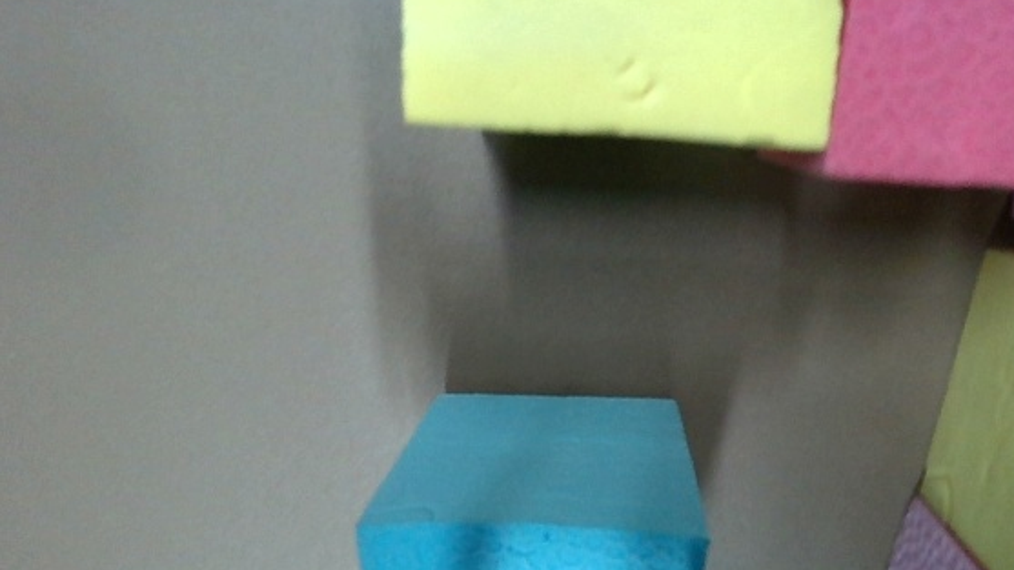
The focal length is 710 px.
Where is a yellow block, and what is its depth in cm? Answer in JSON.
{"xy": [605, 11], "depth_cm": 9.9}
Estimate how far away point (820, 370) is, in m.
0.17
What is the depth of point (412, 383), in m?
0.18
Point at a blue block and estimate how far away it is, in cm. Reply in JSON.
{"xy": [532, 536], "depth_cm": 11.2}
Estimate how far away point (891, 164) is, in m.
0.10
